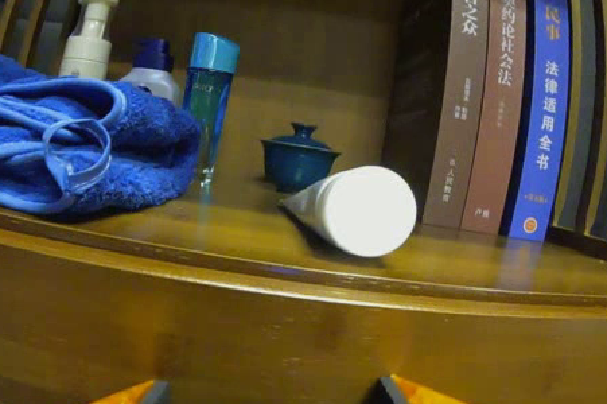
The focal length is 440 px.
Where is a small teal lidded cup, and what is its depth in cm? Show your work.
Location: (299, 158)
Endpoints: (264, 176), (322, 142)
Span in pixels = sqrt((322 - 264)**2 + (176 - 142)**2) = 67 px
Actual span ~ 6.1 cm
Depth = focal length * actual span / span in pixels = 440 * 6.1 / 67 = 40.1 cm
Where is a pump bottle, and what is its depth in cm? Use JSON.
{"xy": [89, 37], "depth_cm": 33.7}
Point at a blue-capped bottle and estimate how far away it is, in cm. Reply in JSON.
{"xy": [210, 93], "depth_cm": 34.5}
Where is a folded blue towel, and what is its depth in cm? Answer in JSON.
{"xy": [12, 133], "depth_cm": 15.2}
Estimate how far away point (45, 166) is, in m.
0.151
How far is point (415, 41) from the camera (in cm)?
40.1
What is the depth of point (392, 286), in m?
0.142
